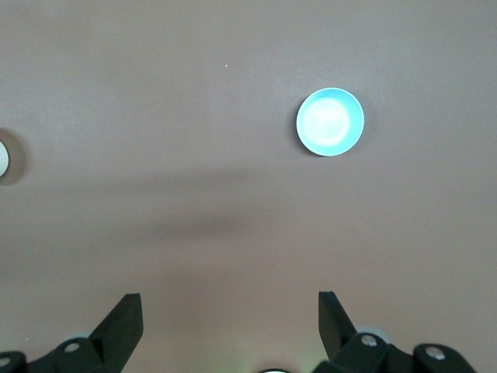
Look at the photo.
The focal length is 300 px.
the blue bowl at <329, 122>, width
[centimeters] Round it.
12 cm wide.
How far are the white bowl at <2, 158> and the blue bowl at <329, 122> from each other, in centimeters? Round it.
That's roughly 67 cm.
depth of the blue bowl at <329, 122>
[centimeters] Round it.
57 cm.
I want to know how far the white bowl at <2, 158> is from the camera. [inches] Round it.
Roughly 24 in from the viewpoint.
